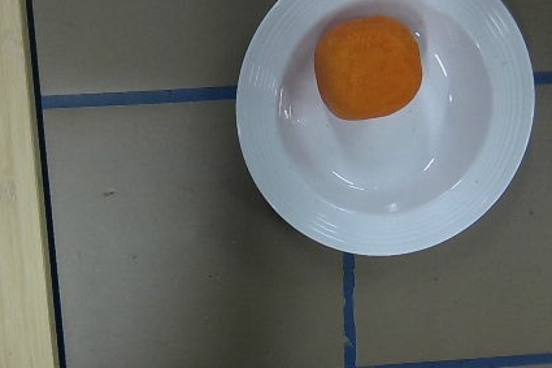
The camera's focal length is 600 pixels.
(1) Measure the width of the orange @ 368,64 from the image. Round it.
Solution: 7 cm
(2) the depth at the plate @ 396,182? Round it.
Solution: 47 cm
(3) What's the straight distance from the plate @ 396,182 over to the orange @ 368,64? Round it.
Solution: 11 cm
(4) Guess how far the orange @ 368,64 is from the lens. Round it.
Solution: 40 cm
